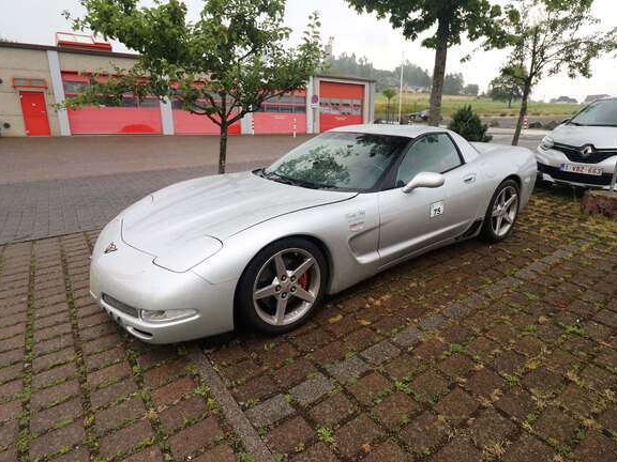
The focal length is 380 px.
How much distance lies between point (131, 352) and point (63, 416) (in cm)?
53

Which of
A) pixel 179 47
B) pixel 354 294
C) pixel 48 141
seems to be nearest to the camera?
pixel 354 294

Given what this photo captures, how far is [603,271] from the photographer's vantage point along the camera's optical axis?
11.6ft

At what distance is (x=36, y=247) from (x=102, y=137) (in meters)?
17.5

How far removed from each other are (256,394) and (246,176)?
80.2 inches

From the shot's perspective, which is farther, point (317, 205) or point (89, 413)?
point (317, 205)

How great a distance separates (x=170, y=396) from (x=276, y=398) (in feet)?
1.85

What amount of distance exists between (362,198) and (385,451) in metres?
1.65

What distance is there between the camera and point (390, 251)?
3.02 meters

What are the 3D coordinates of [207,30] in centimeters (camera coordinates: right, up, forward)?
(-121, 241, 459)

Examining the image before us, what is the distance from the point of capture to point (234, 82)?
4.79 metres

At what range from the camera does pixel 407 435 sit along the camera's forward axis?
1793mm

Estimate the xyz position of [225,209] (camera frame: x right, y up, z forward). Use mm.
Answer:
(-574, 152, 2648)

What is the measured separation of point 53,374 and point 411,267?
2862mm

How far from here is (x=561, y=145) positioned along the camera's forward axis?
594cm

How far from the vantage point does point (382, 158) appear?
3.18 metres

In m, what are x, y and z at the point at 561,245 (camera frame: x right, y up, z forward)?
(2.72, -0.16, 4.17)

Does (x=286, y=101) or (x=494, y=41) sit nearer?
(x=494, y=41)

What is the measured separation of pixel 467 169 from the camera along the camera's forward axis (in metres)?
3.67

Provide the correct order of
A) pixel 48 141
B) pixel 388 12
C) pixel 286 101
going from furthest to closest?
pixel 286 101 > pixel 48 141 > pixel 388 12

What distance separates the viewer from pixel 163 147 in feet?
50.5

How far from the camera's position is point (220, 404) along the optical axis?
1968 millimetres
